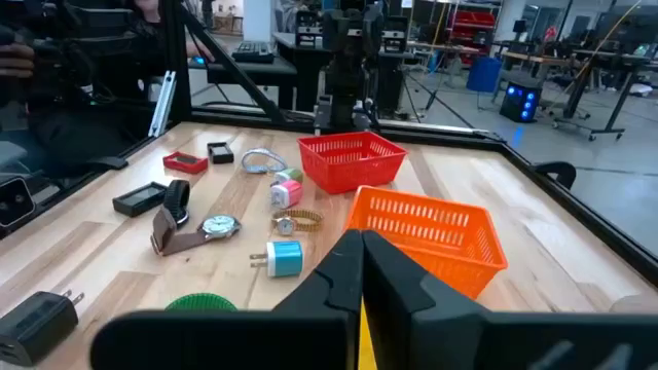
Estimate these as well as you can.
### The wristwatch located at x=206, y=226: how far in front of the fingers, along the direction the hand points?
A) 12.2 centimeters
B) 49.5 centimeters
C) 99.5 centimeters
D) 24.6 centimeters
D)

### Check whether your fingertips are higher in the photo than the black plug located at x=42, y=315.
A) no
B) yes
B)

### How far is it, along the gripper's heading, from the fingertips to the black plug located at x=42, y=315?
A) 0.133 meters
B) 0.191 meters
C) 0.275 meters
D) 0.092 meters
D)

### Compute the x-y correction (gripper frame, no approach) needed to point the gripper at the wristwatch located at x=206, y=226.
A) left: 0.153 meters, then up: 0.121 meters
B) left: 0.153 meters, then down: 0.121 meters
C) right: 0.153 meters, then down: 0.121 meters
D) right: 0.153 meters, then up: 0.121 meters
B)

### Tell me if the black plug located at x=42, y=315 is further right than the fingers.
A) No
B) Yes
A)

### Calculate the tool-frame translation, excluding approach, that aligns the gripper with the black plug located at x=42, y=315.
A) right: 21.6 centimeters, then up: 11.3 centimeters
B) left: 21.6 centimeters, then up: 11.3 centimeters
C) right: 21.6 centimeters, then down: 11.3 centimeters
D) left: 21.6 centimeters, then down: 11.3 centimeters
D)

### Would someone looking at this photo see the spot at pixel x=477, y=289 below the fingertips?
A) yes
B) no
A)

